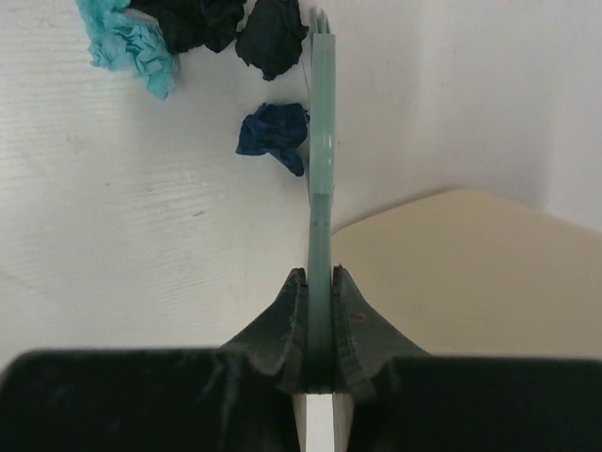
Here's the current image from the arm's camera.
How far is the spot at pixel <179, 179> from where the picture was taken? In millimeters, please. Approximately 267 millimeters
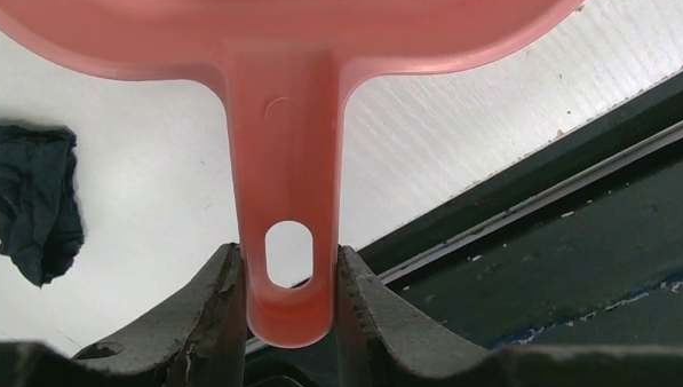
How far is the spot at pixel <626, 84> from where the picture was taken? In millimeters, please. Approximately 183 millimeters
